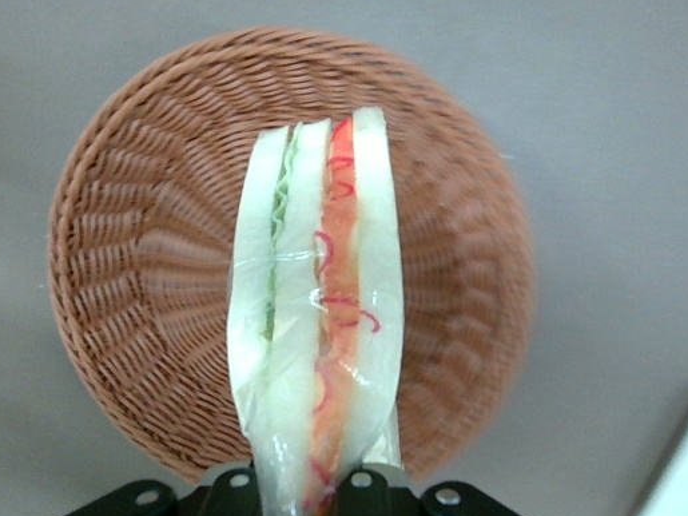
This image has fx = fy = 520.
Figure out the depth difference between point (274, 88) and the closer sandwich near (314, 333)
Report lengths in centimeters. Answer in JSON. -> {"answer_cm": 17.8}
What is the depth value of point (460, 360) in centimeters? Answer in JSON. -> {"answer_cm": 32.4}
